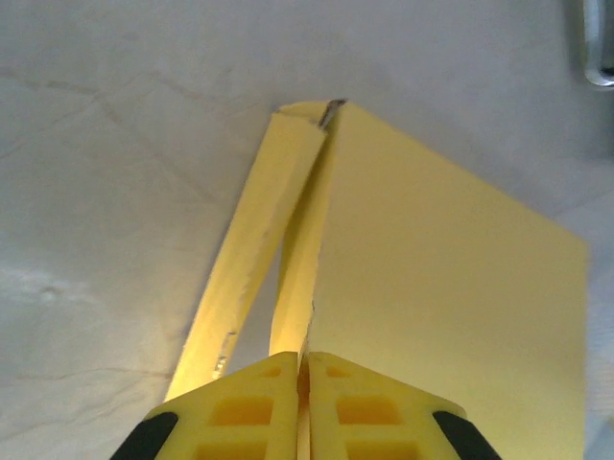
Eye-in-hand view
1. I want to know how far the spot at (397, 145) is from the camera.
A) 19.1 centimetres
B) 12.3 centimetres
B
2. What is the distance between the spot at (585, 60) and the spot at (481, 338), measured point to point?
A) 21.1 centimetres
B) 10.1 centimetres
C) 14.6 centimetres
C
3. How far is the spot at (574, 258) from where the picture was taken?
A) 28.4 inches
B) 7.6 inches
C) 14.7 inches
B
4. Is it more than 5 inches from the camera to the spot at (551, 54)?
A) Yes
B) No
A
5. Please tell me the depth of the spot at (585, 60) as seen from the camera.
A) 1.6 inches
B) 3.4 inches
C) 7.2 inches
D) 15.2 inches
C
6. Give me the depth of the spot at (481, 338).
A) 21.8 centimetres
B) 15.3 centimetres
B
